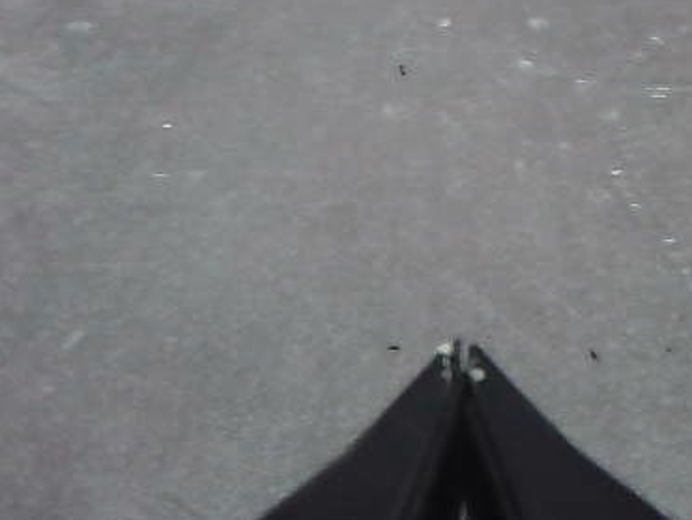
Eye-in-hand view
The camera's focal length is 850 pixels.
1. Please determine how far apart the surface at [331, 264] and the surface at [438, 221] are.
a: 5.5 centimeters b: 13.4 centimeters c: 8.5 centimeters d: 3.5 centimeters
a
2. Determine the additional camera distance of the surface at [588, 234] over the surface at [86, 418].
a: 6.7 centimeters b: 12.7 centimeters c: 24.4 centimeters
a
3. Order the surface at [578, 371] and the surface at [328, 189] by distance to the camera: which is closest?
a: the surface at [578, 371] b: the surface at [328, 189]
a
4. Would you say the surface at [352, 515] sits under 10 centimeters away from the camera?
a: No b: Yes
b
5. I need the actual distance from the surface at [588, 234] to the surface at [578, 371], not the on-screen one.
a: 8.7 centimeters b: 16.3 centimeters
a
